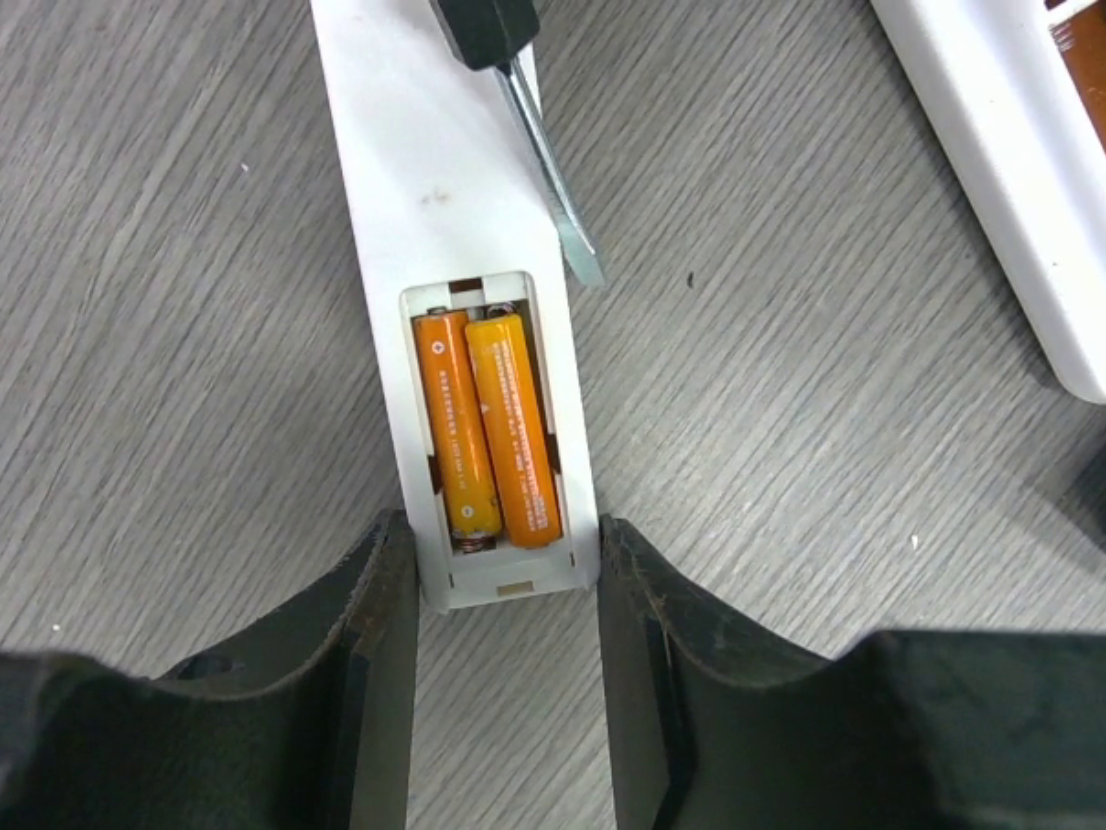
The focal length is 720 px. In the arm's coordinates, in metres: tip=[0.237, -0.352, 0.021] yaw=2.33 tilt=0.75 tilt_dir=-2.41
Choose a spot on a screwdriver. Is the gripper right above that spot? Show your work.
Screwdriver: pixel (486, 32)
Going straight down, the gripper lands at: (511, 531)
Gap right in the image ≈ -0.004 m
Gap up in the image ≈ 0.081 m
Image right, in the arm's axes = (cos(yaw), sin(yaw)) = (cos(2.33), sin(2.33)) = (-0.688, 0.725)
Image up, in the arm's axes = (-sin(yaw), cos(yaw)) = (-0.725, -0.688)
Move = gap right × image right + gap up × image up = -0.004 × (-0.688, 0.725) + 0.081 × (-0.725, -0.688) = (-0.056, -0.059) m
Goal = tip + move = (0.237, -0.352) + (-0.056, -0.059) = (0.181, -0.411) m
Distance to move = √((-0.056)² + (-0.059)²) = 0.081 m
Lined up (within 0.02 m)? 0.081 ≥ 0.02, so no
